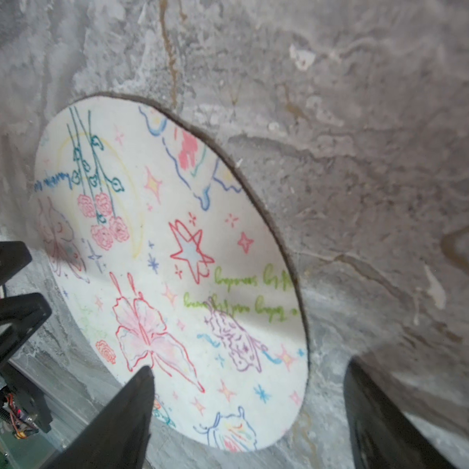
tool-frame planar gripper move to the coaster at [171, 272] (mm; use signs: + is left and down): (39, -17)
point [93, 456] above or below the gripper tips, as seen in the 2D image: below
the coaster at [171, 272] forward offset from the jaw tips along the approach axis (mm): 39
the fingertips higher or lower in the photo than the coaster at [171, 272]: lower
